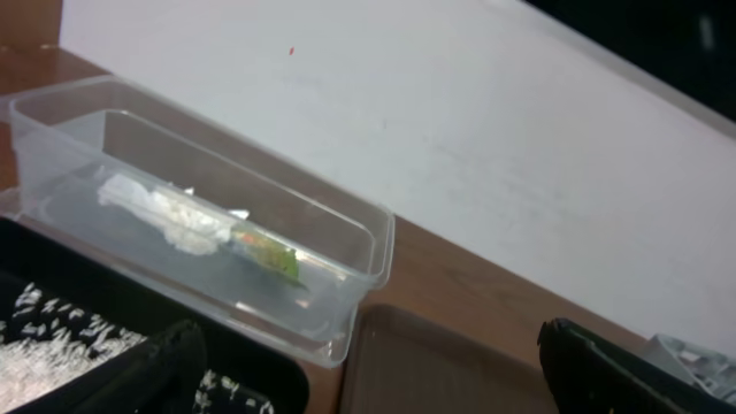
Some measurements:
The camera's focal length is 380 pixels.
Query: How much left-right adjustment before the fingers are lined up with the black tray at column 41, row 262?
Result: 9.5 in left
Query: How far away from the viewer does the black tray at column 41, row 262 sit?
Result: 10.7 in
